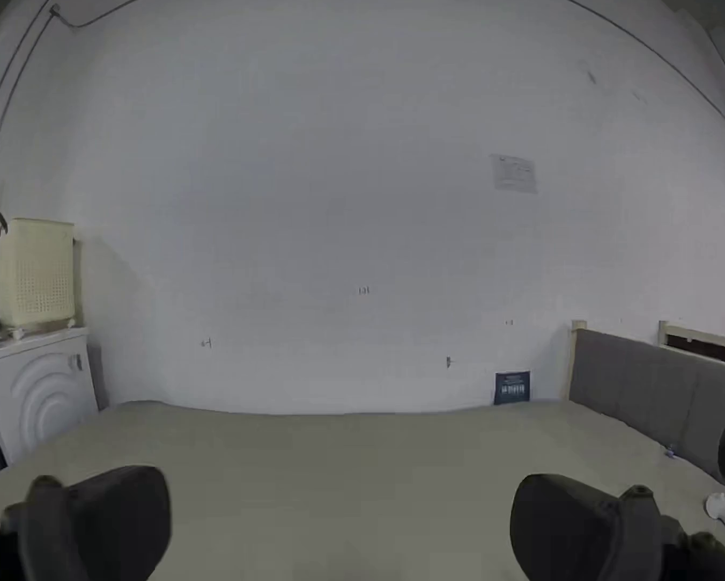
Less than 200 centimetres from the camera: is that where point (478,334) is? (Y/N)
Y
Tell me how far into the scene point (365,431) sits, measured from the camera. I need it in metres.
0.927 metres
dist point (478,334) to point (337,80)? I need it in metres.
1.222 metres
